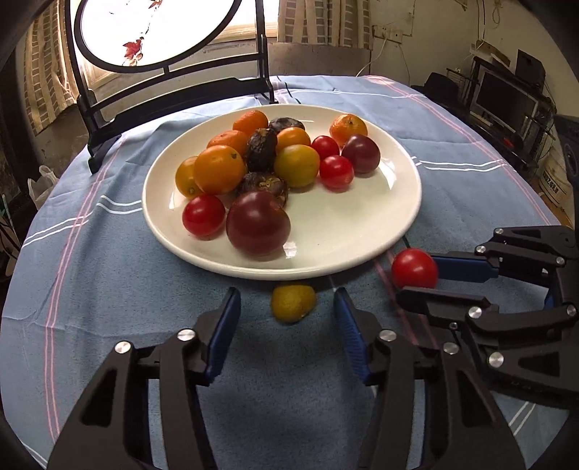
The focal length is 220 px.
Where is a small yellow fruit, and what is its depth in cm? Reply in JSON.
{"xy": [293, 303], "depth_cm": 11.5}
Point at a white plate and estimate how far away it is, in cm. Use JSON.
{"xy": [350, 235], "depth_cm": 16.1}
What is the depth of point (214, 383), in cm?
10.2
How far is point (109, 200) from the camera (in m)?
0.190
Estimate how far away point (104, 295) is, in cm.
13.1
